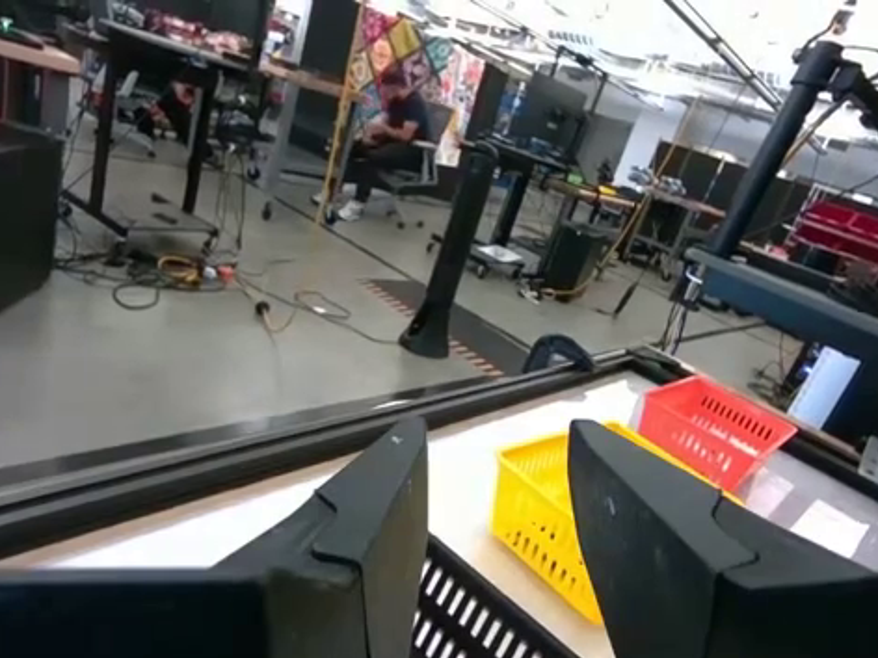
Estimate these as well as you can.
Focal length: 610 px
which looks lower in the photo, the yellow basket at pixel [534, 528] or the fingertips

the yellow basket at pixel [534, 528]

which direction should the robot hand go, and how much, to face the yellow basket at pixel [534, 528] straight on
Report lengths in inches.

right by 1.6 in and down by 6.7 in

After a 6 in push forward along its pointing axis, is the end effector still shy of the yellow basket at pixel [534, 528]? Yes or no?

yes

